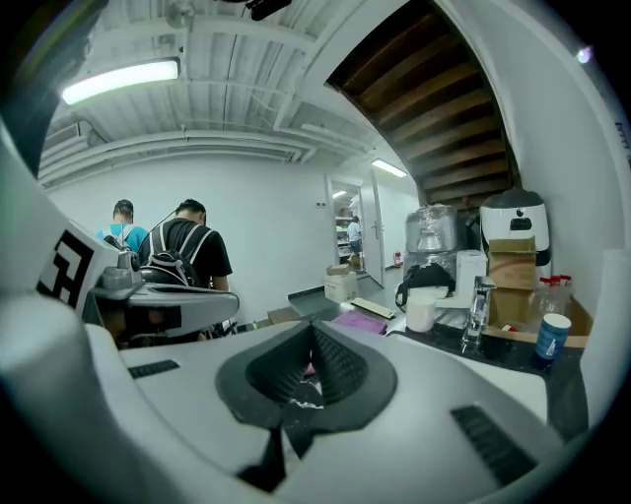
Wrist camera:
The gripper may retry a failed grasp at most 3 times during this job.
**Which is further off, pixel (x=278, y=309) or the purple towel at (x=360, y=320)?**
Pixel (x=278, y=309)

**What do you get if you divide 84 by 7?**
It's 12

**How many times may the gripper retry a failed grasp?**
At most 3 times

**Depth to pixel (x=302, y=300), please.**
2.20 m

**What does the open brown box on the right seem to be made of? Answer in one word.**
Cardboard

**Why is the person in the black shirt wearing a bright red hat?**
They aren't wearing a hat.

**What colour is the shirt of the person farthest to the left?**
That person's shirt is bright blue.

